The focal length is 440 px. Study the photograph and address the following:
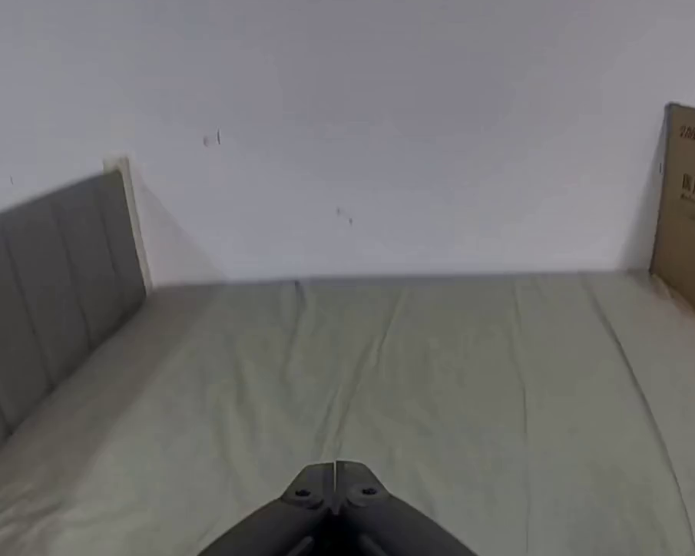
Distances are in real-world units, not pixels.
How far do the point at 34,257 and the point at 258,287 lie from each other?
1.882 ft

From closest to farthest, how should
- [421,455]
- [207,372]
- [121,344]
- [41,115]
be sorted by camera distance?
[421,455], [207,372], [121,344], [41,115]

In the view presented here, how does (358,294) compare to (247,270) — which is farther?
(247,270)

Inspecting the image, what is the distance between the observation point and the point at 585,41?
0.914 m

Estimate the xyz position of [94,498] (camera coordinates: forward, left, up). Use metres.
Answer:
(0.475, 0.341, -0.297)

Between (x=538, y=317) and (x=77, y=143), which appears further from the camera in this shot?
(x=77, y=143)

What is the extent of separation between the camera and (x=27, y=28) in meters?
0.926

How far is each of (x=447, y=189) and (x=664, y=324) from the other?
2.052ft

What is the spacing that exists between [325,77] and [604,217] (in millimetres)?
841

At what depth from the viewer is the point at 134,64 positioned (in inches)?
38.68

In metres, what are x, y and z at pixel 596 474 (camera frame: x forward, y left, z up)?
(0.479, -0.330, -0.257)

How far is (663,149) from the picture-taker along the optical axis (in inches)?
39.34

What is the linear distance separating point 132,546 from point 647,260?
1.407 m

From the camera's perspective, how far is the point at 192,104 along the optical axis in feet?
3.366

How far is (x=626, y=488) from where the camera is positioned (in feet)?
1.470

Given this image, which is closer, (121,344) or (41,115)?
(121,344)

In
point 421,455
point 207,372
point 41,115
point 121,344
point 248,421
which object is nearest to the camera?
point 421,455

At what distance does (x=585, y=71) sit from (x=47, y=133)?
150.6 centimetres

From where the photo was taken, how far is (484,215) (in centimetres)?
110.5

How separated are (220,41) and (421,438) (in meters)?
0.997

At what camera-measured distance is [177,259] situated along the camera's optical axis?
1.181 metres

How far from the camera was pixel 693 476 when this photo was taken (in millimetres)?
436

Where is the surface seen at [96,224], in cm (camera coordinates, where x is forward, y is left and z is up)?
(91.1, 58.8, 12.8)
